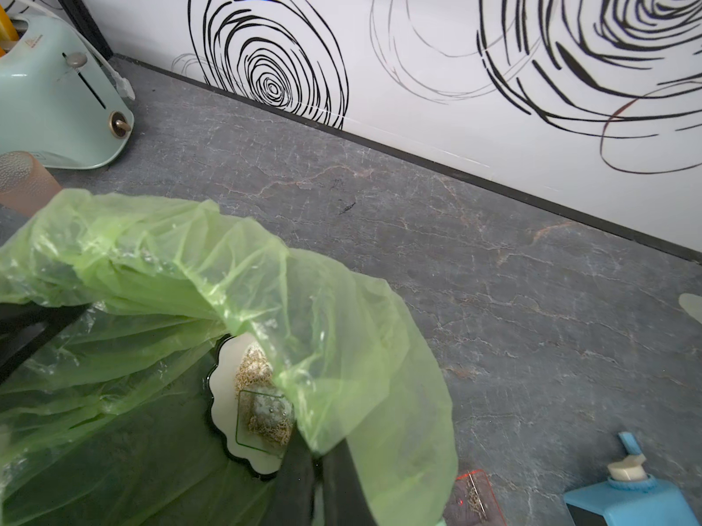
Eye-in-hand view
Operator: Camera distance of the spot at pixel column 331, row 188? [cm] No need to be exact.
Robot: 47
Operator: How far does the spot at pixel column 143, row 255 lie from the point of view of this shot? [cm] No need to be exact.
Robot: 8
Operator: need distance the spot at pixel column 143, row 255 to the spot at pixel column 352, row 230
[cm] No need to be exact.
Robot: 37
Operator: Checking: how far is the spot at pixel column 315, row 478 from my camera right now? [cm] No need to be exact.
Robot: 7
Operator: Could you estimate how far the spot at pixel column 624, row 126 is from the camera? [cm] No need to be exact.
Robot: 40
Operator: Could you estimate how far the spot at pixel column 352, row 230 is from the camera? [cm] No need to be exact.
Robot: 44
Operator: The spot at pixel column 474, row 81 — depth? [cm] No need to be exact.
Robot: 41
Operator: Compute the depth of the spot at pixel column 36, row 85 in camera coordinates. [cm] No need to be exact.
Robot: 32
